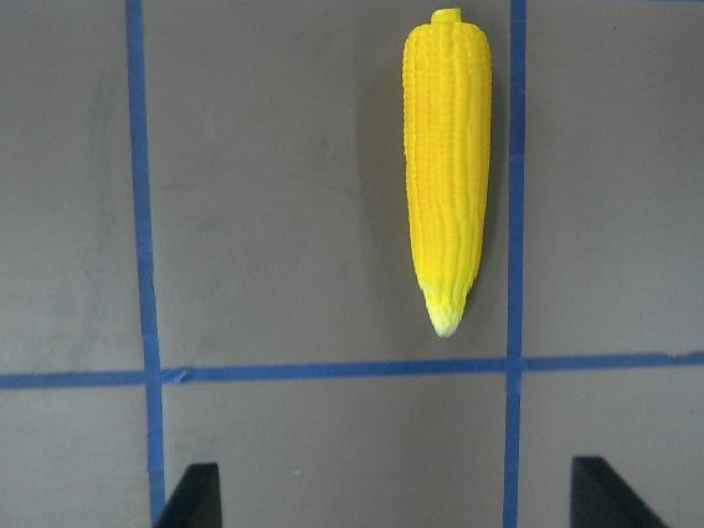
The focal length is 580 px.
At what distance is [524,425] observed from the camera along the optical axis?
392 millimetres

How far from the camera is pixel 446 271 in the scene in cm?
33.6

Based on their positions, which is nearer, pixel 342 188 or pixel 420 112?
pixel 420 112

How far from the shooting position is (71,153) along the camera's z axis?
0.35 meters

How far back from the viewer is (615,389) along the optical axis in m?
0.39

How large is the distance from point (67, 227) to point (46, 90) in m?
0.08

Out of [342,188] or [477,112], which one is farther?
[342,188]

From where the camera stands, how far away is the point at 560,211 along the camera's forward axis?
0.38 m

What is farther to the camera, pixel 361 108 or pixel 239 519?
pixel 239 519

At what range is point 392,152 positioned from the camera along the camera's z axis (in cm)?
36.3

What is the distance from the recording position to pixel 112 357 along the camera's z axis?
36.7 centimetres

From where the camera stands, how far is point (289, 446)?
382mm

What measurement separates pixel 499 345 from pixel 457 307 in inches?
2.30

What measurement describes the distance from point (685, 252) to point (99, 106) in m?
0.39

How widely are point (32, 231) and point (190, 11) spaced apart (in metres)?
0.17

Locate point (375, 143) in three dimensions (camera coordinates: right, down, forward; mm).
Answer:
(15, -75, 362)

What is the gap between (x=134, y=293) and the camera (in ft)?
1.19

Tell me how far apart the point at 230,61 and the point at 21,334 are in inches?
8.46

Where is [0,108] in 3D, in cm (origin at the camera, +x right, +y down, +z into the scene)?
(-21.1, -9.3, 34.3)

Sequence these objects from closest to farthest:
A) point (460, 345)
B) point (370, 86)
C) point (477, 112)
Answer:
point (477, 112), point (370, 86), point (460, 345)

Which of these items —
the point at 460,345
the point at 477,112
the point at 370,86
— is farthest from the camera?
the point at 460,345

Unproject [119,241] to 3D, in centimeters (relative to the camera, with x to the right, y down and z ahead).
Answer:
(-14.5, -1.4, 35.8)

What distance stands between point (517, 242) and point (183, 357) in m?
0.23
